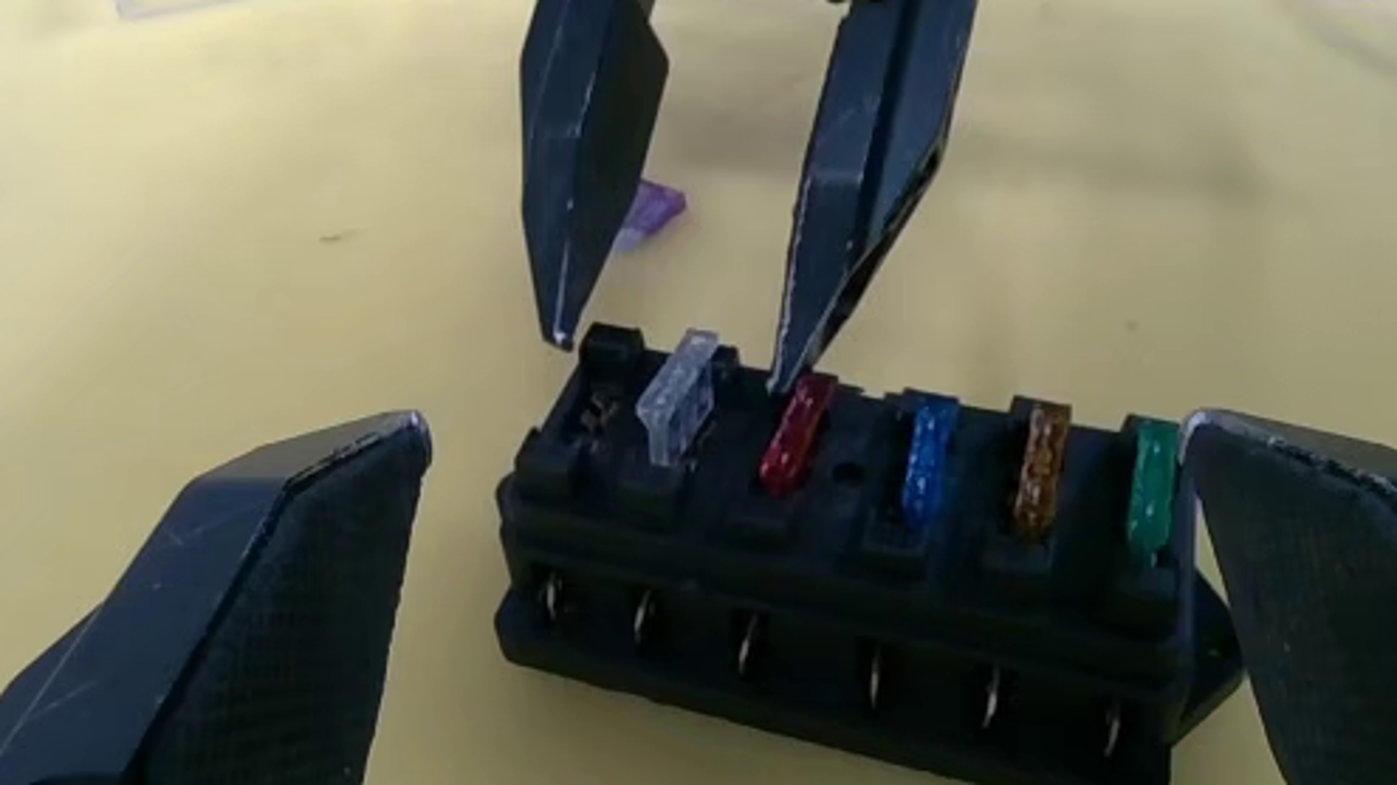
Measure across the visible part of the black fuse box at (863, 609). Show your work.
Physical size: about 4.9 cm
Edge pixels: (829, 743), (918, 395)
Size in the image = sqrt((918 - 829)^2 + (743 - 395)^2) = 359 px
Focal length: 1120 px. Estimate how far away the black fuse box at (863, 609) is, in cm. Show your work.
Distance = focal length * physical size / size in the image = 1120 * 4.9 / 359 = 15.3 cm
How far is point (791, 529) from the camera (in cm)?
14.6
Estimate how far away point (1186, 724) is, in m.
0.152
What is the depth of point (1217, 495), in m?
0.098
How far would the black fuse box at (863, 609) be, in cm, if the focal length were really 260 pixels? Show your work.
Distance = focal length * physical size / size in the image = 260 * 4.9 / 359 = 3.5 cm
